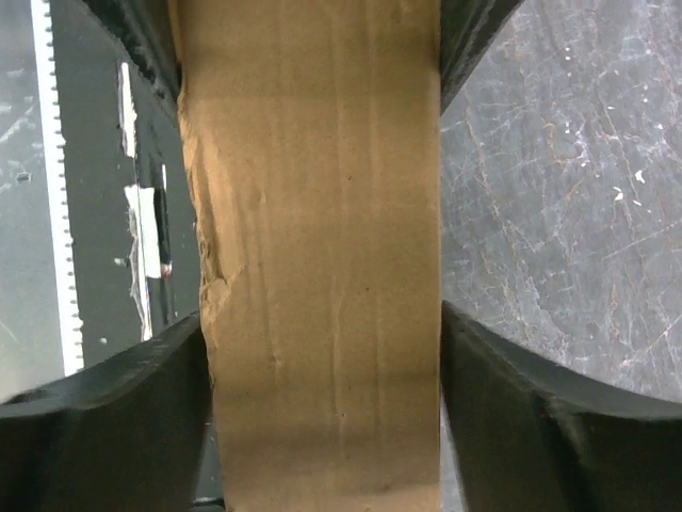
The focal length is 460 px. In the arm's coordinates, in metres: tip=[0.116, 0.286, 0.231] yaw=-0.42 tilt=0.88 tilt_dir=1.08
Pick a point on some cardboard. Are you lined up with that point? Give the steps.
Cardboard: at (309, 98)
Going straight down, the gripper lands at: (326, 309)
Error right in the image ≈ -0.008 m
Error up in the image ≈ 0.054 m
Image right, in the arm's axes = (cos(yaw), sin(yaw)) = (cos(-0.42), sin(-0.42)) = (0.913, -0.408)
Image up, in the arm's axes = (-sin(yaw), cos(yaw)) = (0.408, 0.913)
Move = error right * image right + error up * image up = -0.008 * (0.913, -0.408) + 0.054 * (0.408, 0.913) = (0.015, 0.053) m
Goal = tip + move = (0.116, 0.286) + (0.015, 0.053) = (0.131, 0.339) m
Distance to move = sqrt(0.015^2 + 0.053^2) = 0.055 m
Lined up (within 0.02 m)? 0.055 >= 0.02, so no
